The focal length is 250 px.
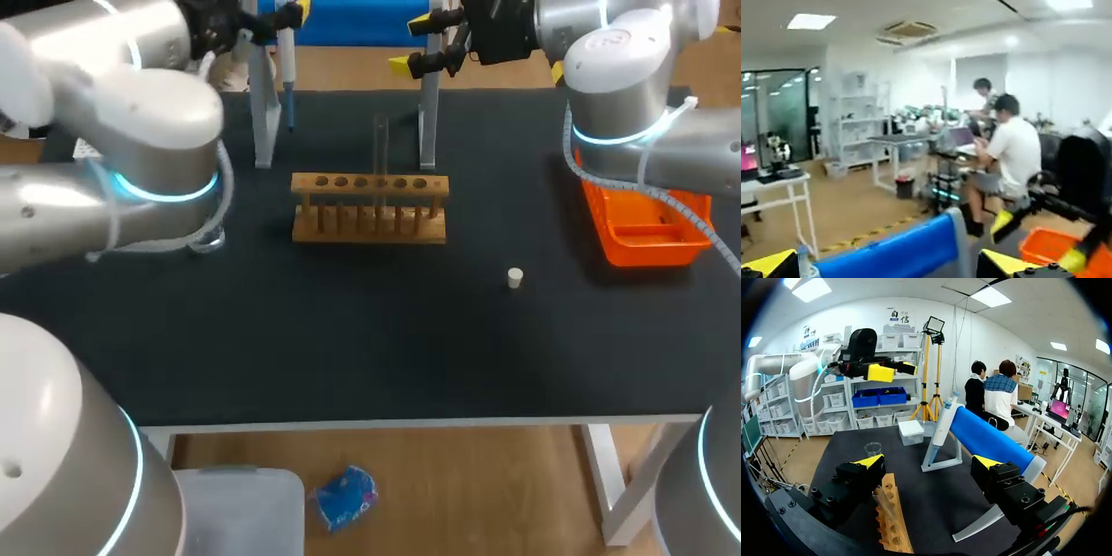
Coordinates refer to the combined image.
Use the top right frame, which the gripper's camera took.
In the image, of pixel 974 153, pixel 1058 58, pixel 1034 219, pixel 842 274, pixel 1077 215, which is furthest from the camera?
pixel 1058 58

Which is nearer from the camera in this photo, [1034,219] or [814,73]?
[1034,219]

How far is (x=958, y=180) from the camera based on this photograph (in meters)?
2.82

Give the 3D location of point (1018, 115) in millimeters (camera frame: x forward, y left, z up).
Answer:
(2036, -804, 215)

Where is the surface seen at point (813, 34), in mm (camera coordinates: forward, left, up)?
(3754, 1907, 1921)

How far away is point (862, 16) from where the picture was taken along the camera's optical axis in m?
3.33

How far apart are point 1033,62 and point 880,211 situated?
4511 mm

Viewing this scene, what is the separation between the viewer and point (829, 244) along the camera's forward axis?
6.385 feet

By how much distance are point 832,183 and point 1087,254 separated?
4014 mm

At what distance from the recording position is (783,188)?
344.7cm

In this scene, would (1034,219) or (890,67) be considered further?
(890,67)

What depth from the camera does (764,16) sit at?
2568mm

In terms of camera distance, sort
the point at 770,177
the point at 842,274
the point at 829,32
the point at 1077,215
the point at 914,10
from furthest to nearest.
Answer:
the point at 829,32 → the point at 914,10 → the point at 770,177 → the point at 1077,215 → the point at 842,274

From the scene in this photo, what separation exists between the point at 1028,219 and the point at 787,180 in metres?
2.40

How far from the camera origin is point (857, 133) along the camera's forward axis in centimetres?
473.3

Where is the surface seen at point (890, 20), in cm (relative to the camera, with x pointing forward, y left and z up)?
(359.3, 49.4, 191.3)

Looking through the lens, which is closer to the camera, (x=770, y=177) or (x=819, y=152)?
(x=770, y=177)

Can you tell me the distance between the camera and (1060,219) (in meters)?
2.41

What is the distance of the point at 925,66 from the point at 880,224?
15.532 ft

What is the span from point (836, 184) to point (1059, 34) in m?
4.60

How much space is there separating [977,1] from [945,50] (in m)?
2.68

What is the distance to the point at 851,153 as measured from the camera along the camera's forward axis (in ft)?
14.92

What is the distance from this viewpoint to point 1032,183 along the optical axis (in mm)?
1898
